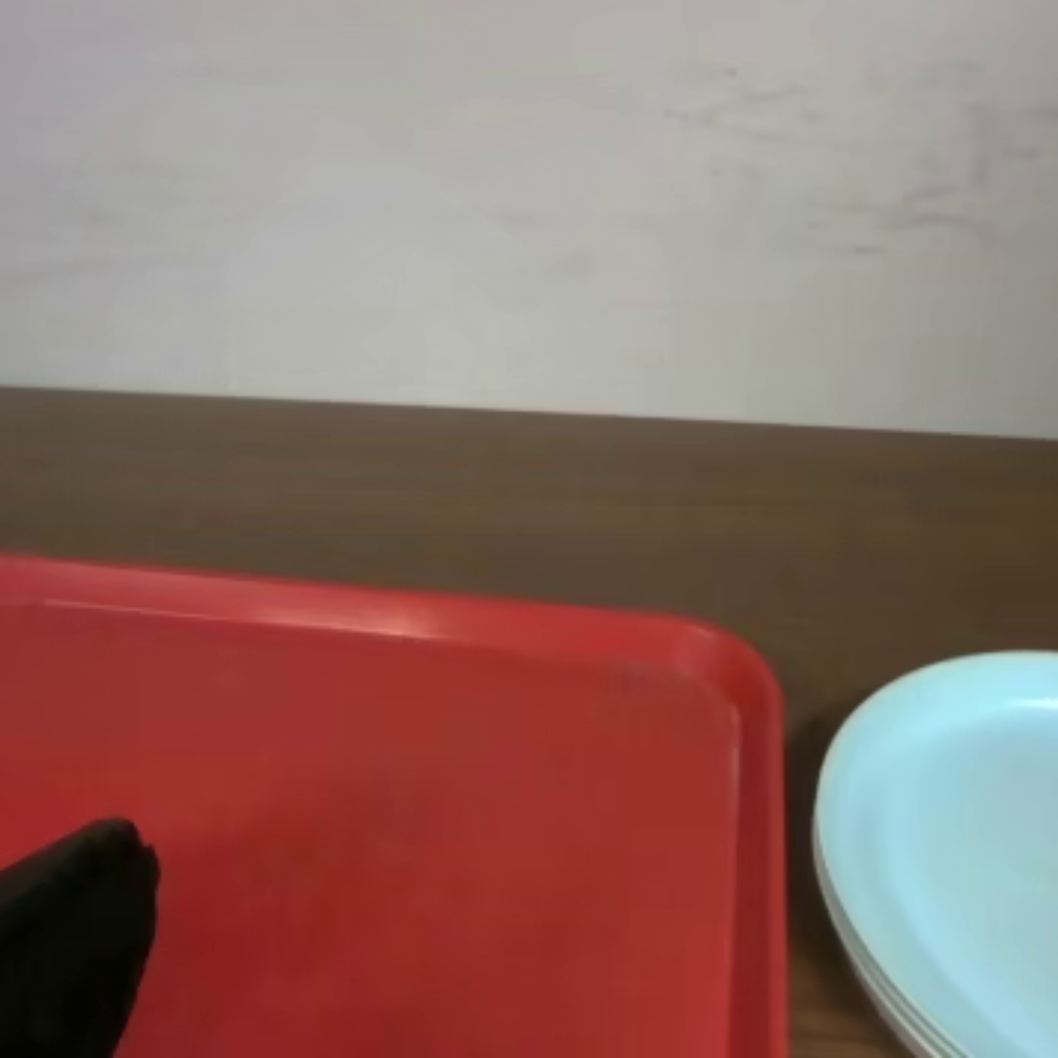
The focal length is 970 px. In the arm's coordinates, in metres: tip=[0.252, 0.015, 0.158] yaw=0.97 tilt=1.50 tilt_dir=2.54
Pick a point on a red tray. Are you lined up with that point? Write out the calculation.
Red tray: pixel (448, 785)
Spot straight below the gripper: below the image
Error right in the image ≈ -0.054 m
Error up in the image ≈ 0.182 m
Image right, in the arm's axes = (cos(yaw), sin(yaw)) = (cos(0.97), sin(0.97)) = (0.565, 0.825)
Image up, in the arm's axes = (-sin(yaw), cos(yaw)) = (-0.825, 0.565)
Move = error right × image right + error up × image up = -0.054 × (0.565, 0.825) + 0.182 × (-0.825, 0.565) = (-0.181, 0.058) m
Goal = tip + move = (0.252, 0.015) + (-0.181, 0.058) = (0.071, 0.073) m
Distance to move = √((-0.181)² + 0.058²) = 0.190 m
Lined up (within 0.02 m)? 0.190 ≥ 0.02, so no
